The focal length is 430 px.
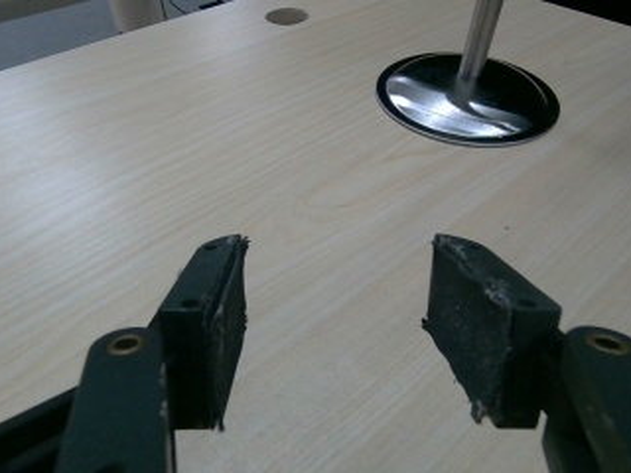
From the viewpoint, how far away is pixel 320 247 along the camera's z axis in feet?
0.83

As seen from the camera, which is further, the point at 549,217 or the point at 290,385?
the point at 549,217

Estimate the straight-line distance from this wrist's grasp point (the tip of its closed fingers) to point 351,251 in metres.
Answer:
0.14

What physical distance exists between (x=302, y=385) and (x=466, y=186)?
0.583 feet

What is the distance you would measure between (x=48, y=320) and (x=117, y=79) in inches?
9.99

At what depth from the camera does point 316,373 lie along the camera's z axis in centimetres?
20.0

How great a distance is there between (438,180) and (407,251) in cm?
7.2

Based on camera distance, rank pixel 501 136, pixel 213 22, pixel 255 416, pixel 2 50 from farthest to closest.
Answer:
pixel 2 50, pixel 213 22, pixel 501 136, pixel 255 416

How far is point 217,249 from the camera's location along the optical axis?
0.09 m

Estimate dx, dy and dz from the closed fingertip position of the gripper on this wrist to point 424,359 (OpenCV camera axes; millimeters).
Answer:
(46, 52, 93)

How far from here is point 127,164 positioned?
0.991ft

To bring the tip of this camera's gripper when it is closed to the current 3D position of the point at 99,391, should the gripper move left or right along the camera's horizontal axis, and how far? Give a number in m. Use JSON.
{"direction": "left", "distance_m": 0.037}

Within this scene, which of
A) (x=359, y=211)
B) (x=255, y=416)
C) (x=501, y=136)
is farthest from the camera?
(x=501, y=136)

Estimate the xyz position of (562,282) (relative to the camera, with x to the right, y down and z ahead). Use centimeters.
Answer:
(13.7, 2.6, 24.0)

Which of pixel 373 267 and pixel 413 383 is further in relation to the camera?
pixel 373 267

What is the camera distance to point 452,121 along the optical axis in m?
0.34

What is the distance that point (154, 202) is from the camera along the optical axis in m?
0.28

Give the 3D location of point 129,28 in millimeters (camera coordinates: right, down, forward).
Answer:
(-790, -881, 1780)

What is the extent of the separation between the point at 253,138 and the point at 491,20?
7.84 inches

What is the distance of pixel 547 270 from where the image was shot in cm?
24.6

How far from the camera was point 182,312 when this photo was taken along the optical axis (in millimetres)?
71

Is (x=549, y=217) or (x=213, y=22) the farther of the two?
(x=213, y=22)

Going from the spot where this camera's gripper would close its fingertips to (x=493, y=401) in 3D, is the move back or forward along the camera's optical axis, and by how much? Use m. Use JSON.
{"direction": "back", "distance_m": 0.036}

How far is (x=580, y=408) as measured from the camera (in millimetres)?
60

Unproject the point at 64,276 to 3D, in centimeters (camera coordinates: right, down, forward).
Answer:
(-14.1, 2.3, 23.5)

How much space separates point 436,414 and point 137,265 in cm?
17.5
